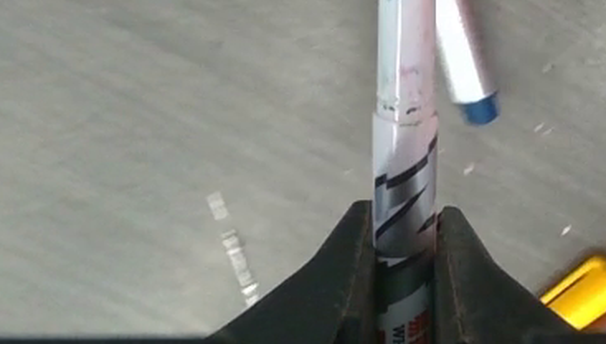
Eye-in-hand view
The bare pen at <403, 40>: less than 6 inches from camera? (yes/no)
yes

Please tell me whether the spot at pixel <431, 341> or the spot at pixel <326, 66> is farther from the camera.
spot at pixel <326, 66>

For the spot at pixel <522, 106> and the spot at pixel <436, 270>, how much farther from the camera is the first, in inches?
3.0

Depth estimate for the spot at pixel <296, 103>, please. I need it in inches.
7.6

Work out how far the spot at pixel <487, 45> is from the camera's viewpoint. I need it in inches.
6.8

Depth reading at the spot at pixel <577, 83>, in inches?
6.9

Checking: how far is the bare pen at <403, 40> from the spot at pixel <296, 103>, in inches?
3.7

